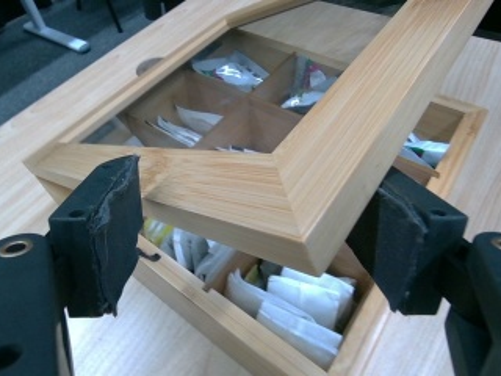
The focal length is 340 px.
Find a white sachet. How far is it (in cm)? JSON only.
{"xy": [315, 340], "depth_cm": 16.1}
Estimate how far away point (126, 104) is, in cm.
27.1
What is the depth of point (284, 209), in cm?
7.9
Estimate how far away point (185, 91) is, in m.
0.30
